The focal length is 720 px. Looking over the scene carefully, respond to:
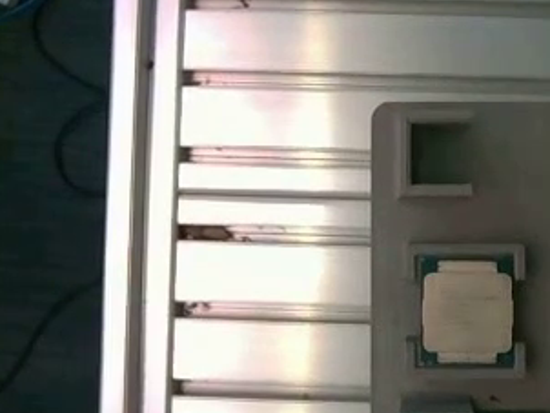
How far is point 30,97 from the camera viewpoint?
1.255 metres

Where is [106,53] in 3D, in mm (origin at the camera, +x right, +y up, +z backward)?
(-272, 253, -1233)

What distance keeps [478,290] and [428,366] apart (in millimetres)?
44

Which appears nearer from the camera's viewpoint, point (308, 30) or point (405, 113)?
point (405, 113)

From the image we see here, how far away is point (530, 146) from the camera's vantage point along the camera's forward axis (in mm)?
344

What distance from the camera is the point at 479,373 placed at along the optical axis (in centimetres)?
34.0

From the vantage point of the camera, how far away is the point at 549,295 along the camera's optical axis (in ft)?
1.130

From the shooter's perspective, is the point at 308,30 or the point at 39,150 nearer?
the point at 308,30

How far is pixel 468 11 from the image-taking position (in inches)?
14.04

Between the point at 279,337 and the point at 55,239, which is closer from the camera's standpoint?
the point at 279,337

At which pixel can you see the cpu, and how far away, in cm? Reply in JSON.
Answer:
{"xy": [467, 310], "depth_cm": 33.8}

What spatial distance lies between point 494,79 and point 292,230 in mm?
129

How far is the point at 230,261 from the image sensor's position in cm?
37.9

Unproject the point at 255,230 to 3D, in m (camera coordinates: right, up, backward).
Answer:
(-0.009, -0.012, -0.378)

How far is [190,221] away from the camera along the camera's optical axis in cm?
38.3

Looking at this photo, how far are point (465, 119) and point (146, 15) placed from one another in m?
0.178

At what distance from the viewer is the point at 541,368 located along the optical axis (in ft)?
1.135

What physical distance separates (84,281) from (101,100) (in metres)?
0.296
